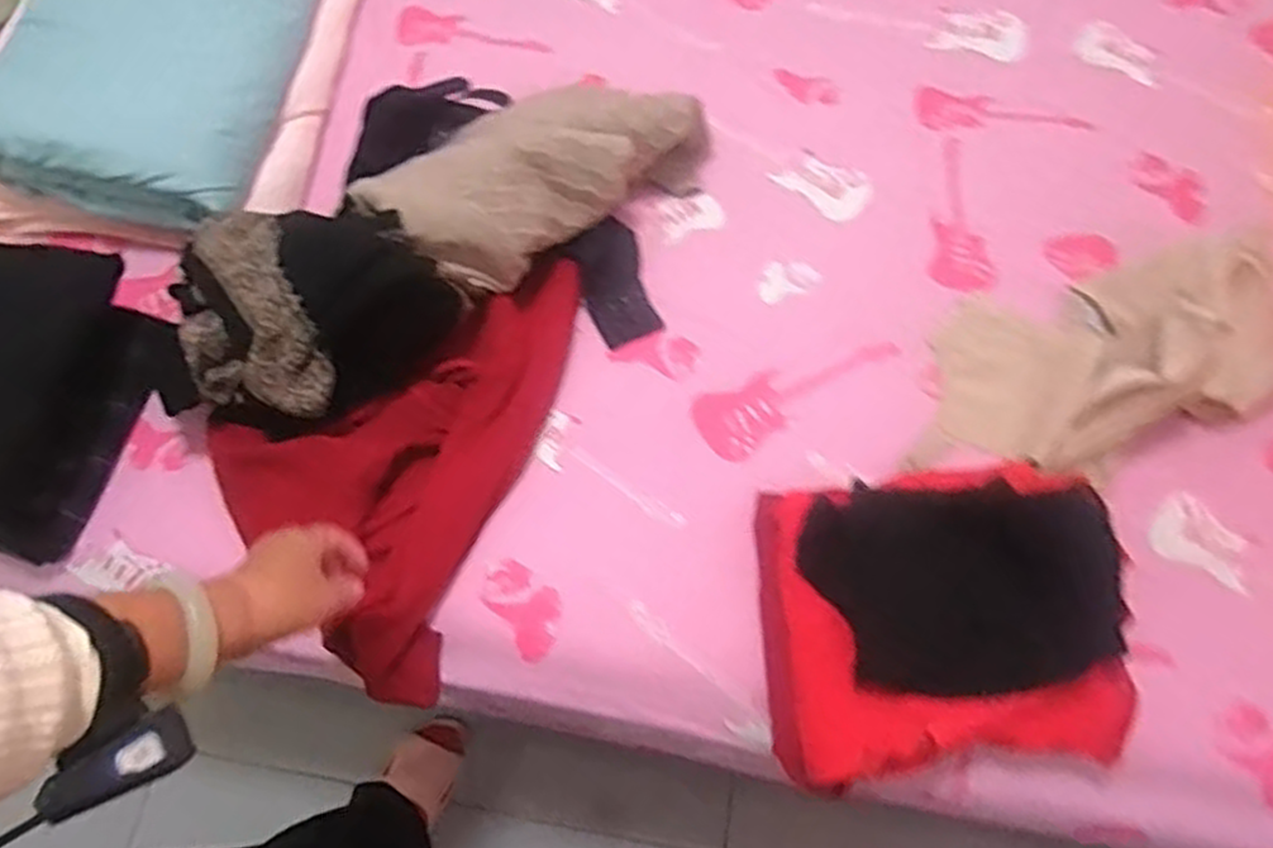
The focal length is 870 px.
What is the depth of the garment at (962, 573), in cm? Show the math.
Endpoints: (795, 564), (1124, 564)
Real size ≈ 27.8 cm
Size in pixels = 1124 − 795 = 329 px
Depth = focal length × real size / size in pixels = 870 × 27.8 / 329 = 73.5 cm
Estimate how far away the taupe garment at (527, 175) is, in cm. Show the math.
Endpoints: (414, 246), (697, 101)
Real size ≈ 32.6 cm
Size in pixels = √((697 − 414)² + (246 − 101)²) = 318 px
Depth = focal length × real size / size in pixels = 870 × 32.6 / 318 = 89.2 cm
